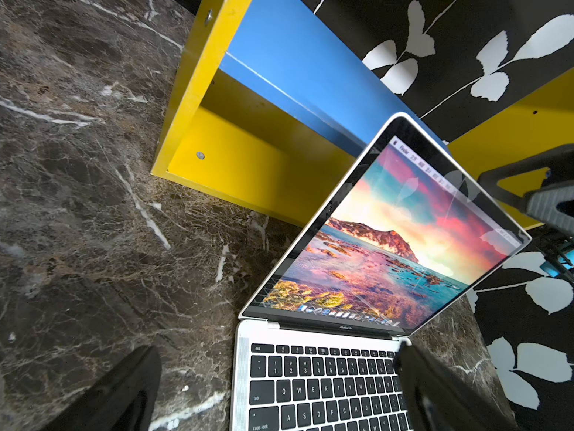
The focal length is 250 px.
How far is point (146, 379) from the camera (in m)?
0.09
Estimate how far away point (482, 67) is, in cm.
53.3
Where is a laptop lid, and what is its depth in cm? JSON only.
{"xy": [408, 233], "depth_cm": 21.3}
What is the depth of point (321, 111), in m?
0.20
